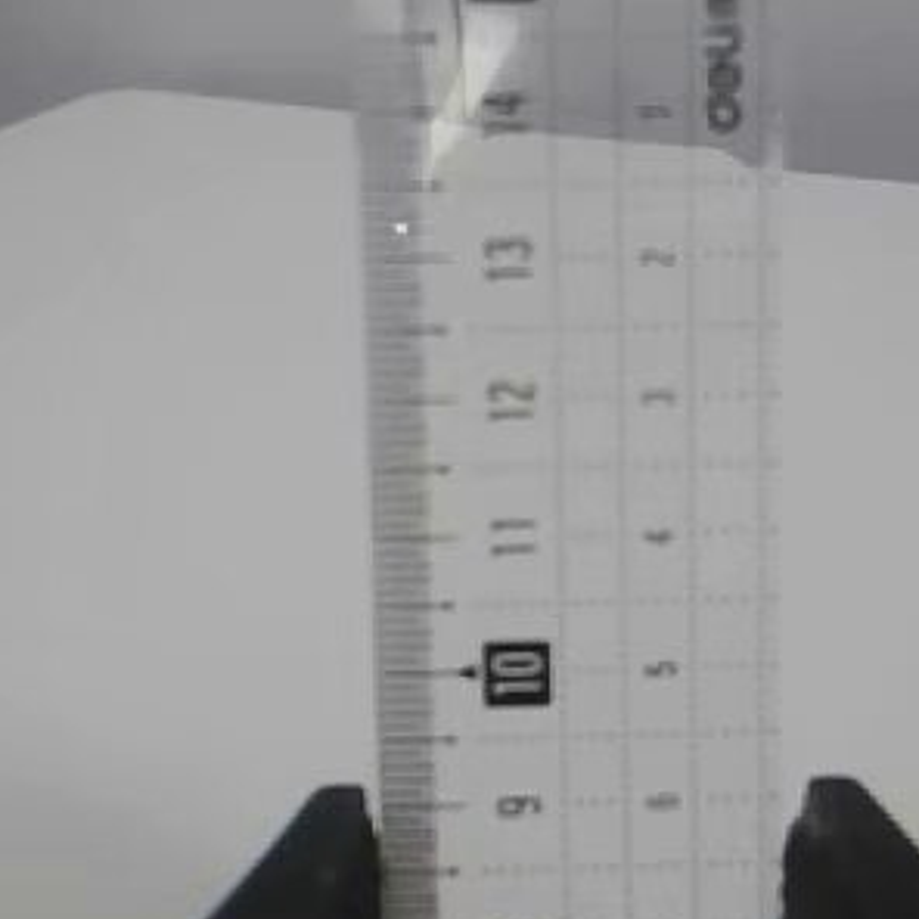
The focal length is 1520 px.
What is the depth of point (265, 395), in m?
0.564
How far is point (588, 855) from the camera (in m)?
0.116
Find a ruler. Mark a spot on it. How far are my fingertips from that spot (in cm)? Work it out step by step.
Where the fingertips would meet: at (575, 824), depth ~ 12.1 cm
Ruler: at (566, 128), depth ~ 10.8 cm
Ahead = object depth - fingertip depth = 10.8 - 12.1 = -1.3 cm
Right of the fingertips ~ 0.0 cm
Down from the fingertips ~ -5.2 cm
Distance = sqrt(ahead**2 + right**2 + down**2) = sqrt((-1.3)**2 + 0.0**2 + (-5.2)**2) = 5.4 cm
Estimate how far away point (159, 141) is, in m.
0.866
